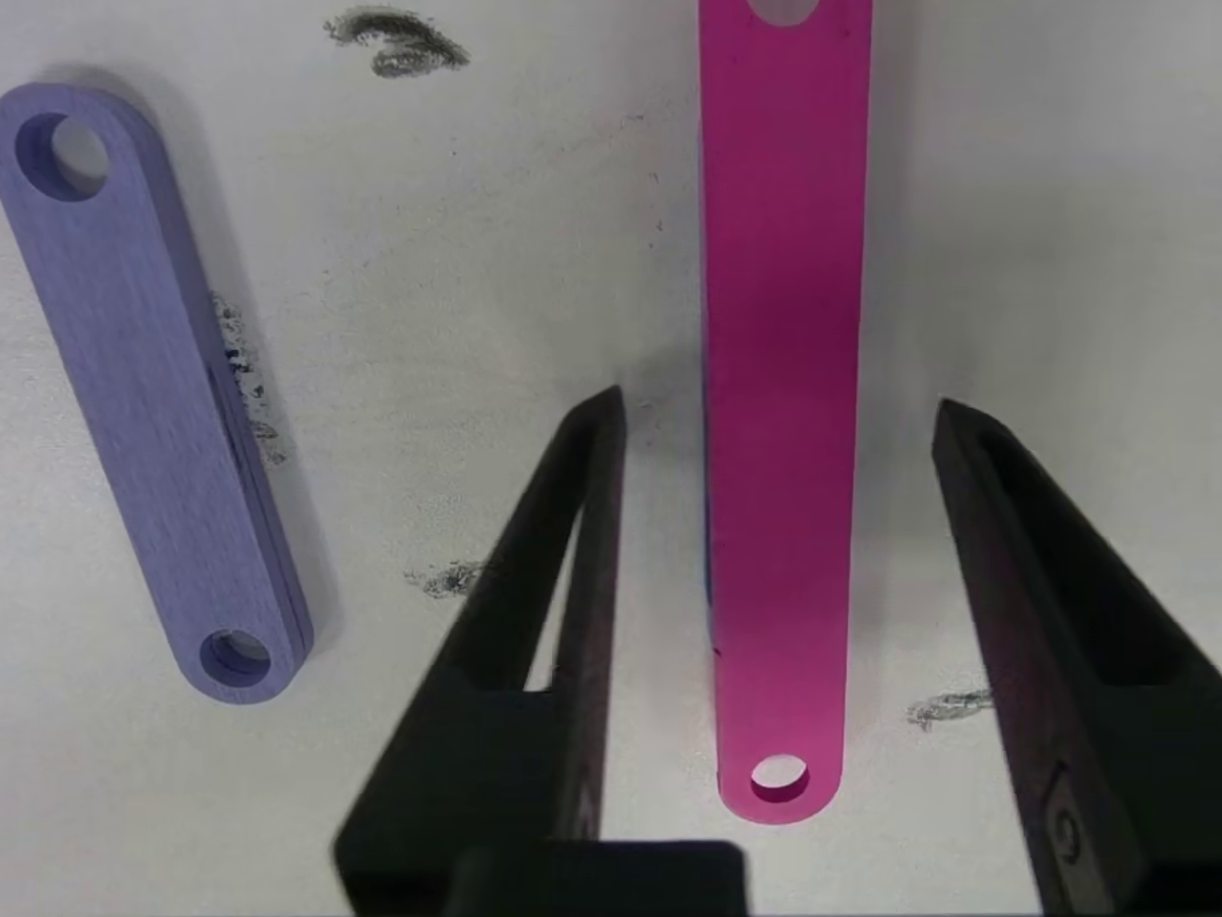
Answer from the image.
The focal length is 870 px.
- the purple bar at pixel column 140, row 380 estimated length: 0.09 metres
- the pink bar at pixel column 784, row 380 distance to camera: 0.11 metres
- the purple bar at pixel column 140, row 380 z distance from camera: 0.11 metres
